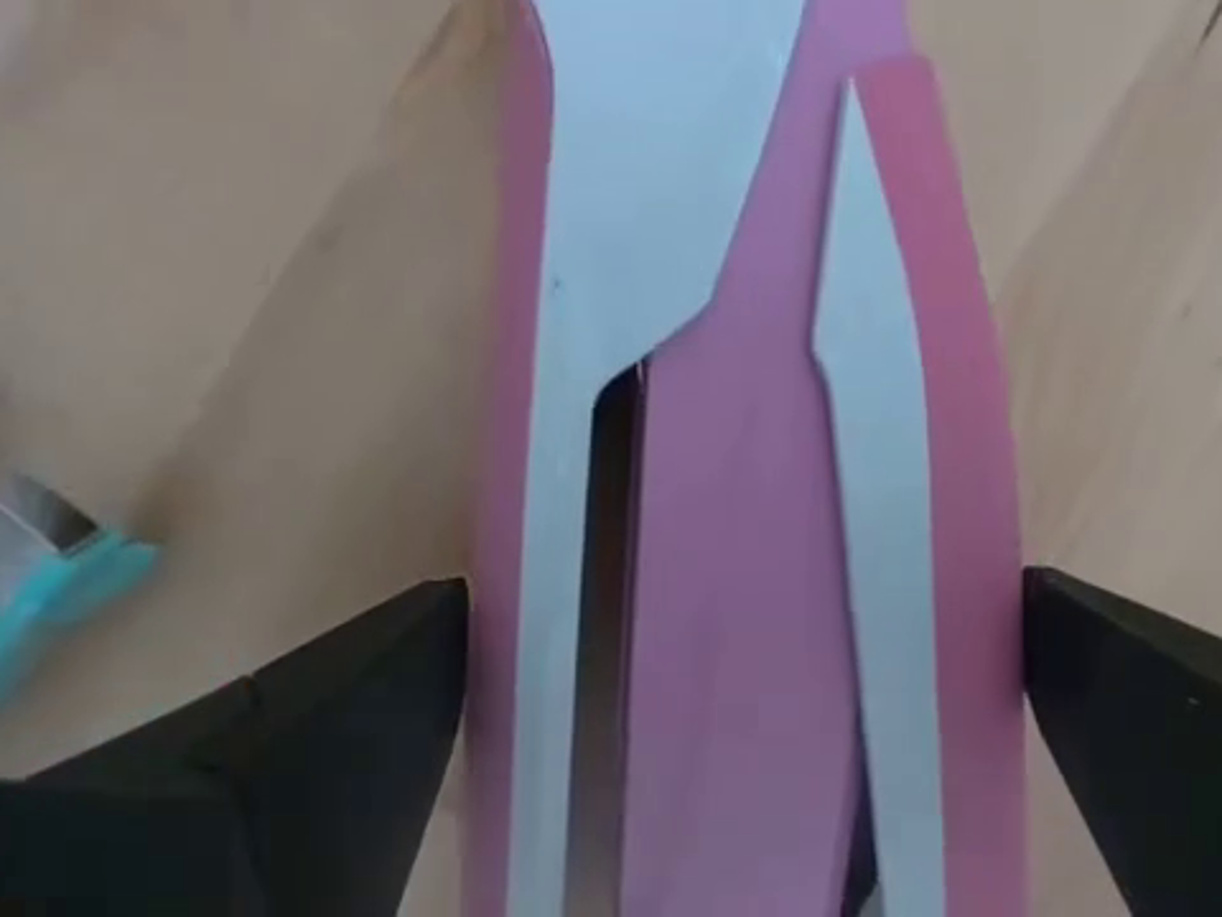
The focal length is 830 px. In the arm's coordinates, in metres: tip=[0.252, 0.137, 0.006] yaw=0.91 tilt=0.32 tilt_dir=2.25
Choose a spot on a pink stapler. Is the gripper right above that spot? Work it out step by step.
Pink stapler: at (742, 255)
Spot straight below the gripper: (750, 603)
Gap right in the picture ≈ -0.005 m
Gap up in the picture ≈ 0.042 m
Picture right, in the arm's axes = (cos(yaw), sin(yaw)) = (cos(0.91), sin(0.91)) = (0.614, 0.790)
Picture up, in the arm's axes = (-sin(yaw), cos(yaw)) = (-0.790, 0.614)
Move = gap right · picture right + gap up · picture up = -0.005 · (0.614, 0.790) + 0.042 · (-0.790, 0.614) = (-0.036, 0.022) m
New position = tip + move = (0.252, 0.137) + (-0.036, 0.022) = (0.216, 0.159) m
Distance to move = √((-0.036)² + 0.022²) = 0.042 m
Lined up (within 0.02 m)? 0.042 ≥ 0.02, so no
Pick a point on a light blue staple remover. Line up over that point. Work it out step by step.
Light blue staple remover: at (52, 569)
Spot straight below the gripper: (750, 603)
Gap right in the picture ≈ -0.086 m
Gap up in the picture ≈ 0.007 m
Picture right, in the arm's axes = (cos(yaw), sin(yaw)) = (cos(0.91), sin(0.91)) = (0.614, 0.790)
Picture up, in the arm's axes = (-sin(yaw), cos(yaw)) = (-0.790, 0.614)
Move = gap right · picture right + gap up · picture up = -0.086 · (0.614, 0.790) + 0.007 · (-0.790, 0.614) = (-0.058, -0.064) m
New position = tip + move = (0.252, 0.137) + (-0.058, -0.064) = (0.194, 0.073) m
Distance to move = √((-0.058)² + (-0.064)²) = 0.086 m
Already lined up (within 0.02 m)? 0.086 ≥ 0.02, so no
